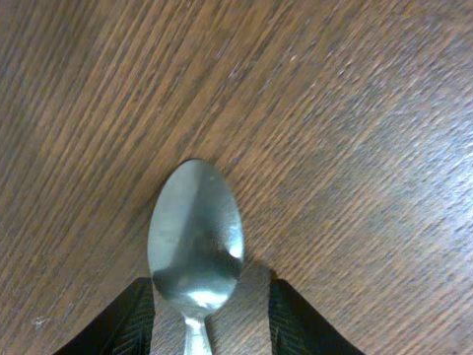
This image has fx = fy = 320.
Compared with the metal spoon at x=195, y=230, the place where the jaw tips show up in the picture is lower.
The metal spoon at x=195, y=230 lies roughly 2 cm from the fingertips.
